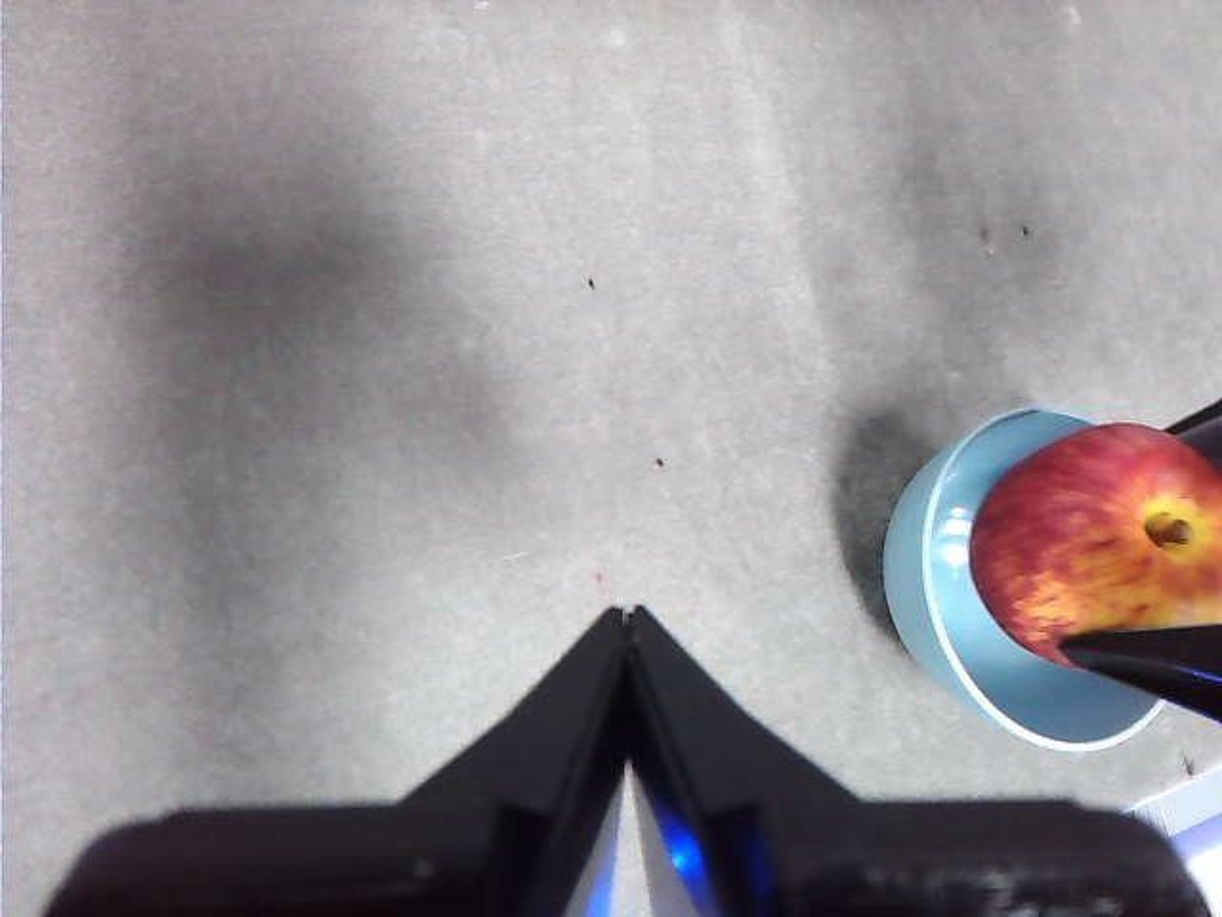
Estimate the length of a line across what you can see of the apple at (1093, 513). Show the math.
Real size ≈ 6.4 cm
Opposite edges: (1071, 434), (1125, 627)
Size in pixels = √((1125 − 1071)² + (627 − 434)²) = 200 px
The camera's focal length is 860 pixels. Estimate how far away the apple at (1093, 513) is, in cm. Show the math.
Depth = focal length × real size ÷ size in pixels = 860 × 6.4 ÷ 200 = 27.5 cm
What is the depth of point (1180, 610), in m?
0.255
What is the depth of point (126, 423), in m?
0.271
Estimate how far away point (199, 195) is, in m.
0.290
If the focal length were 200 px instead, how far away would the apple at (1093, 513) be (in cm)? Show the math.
Depth = focal length × real size ÷ size in pixels = 200 × 6.4 ÷ 200 = 6.4 cm
